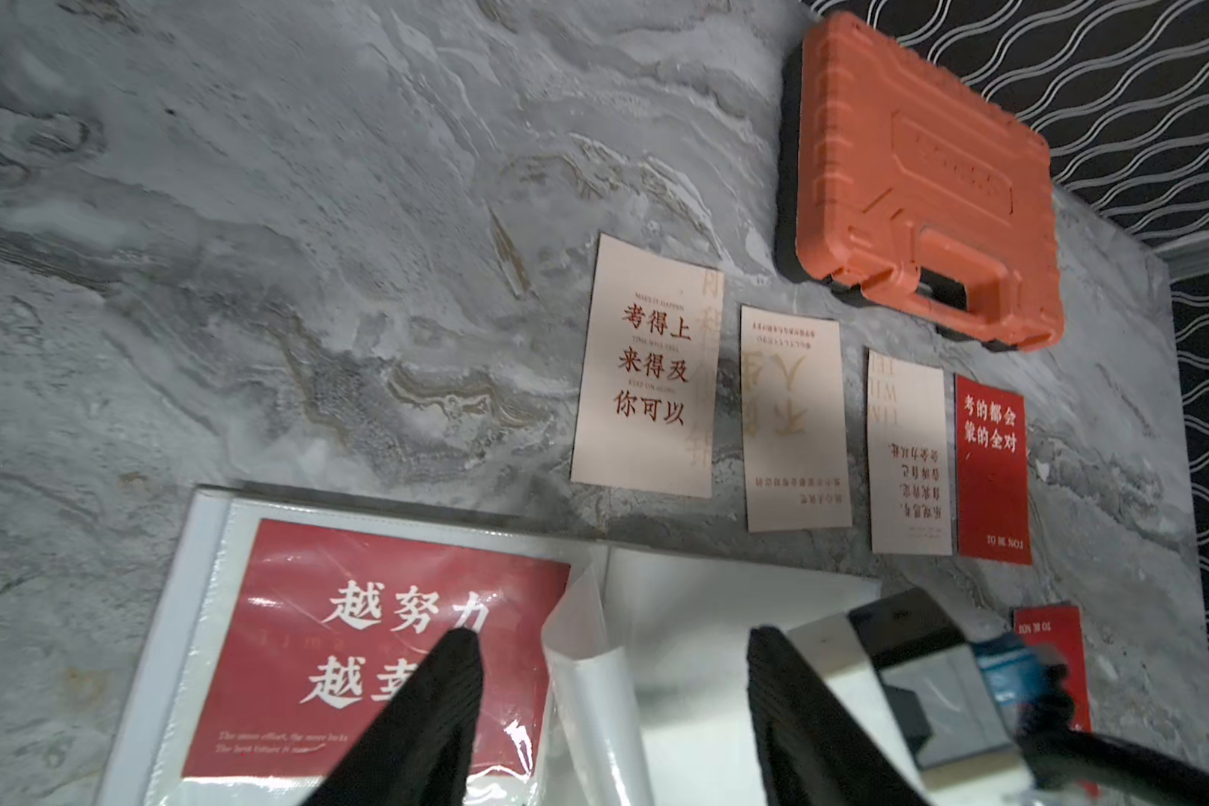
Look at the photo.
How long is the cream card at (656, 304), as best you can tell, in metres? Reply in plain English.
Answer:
The maximum extent of the cream card at (656, 304) is roughly 0.14 metres.
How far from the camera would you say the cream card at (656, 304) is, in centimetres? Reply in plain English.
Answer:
Looking through the camera, the cream card at (656, 304) is about 33 centimetres away.
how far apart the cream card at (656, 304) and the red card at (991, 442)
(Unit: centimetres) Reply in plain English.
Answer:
The distance separating the cream card at (656, 304) and the red card at (991, 442) is roughly 35 centimetres.
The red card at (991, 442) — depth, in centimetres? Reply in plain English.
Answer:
The range from the camera to the red card at (991, 442) is 45 centimetres.
